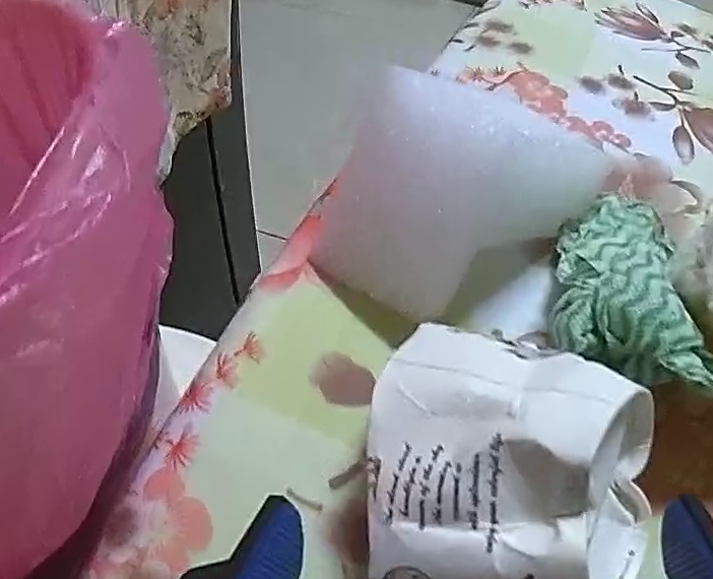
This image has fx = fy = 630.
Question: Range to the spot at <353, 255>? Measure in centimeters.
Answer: Approximately 19.7cm.

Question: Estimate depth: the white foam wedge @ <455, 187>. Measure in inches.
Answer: Close to 6.9in.

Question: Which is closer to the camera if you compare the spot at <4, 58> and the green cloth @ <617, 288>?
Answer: Pretty sure it's the green cloth @ <617, 288>.

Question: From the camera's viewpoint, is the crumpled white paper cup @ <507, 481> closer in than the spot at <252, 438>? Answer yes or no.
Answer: Yes

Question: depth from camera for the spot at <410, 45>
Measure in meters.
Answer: Maybe 1.474m.

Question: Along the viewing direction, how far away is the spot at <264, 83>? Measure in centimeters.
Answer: It's about 135.6cm away.

